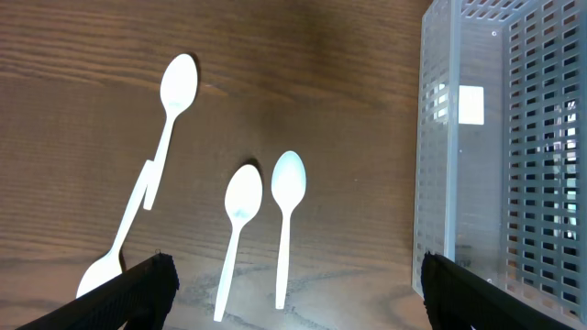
### 20 inches — is pixel (48, 194) closer than that to the camera? (Y/N)
Y

### Pixel (439, 240) or pixel (139, 313): which one is nearer the camera?
Pixel (139, 313)

### Tell me the distance from the viewpoint to pixel (28, 98).
~12.4 inches

### Can you tell how far pixel (397, 276) is from the camera?
~13.0 inches

### Guess how far pixel (180, 242) is from the lens.
~12.5 inches

